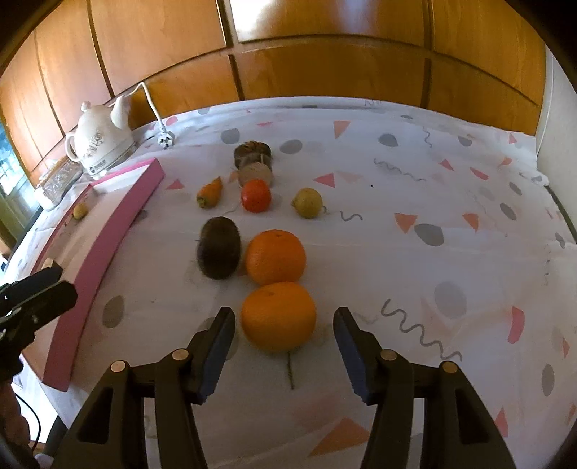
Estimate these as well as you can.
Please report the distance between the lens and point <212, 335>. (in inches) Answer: The camera is 3.4 inches from point <212, 335>.
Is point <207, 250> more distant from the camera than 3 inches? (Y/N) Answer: Y.
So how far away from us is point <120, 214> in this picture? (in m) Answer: It's roughly 0.189 meters from the lens.
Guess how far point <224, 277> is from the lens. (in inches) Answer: Point <224, 277> sits about 5.9 inches away.
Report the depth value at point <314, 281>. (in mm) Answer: I'd say 148 millimeters.
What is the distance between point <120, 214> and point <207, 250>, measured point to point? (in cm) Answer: approx 14.2 centimeters
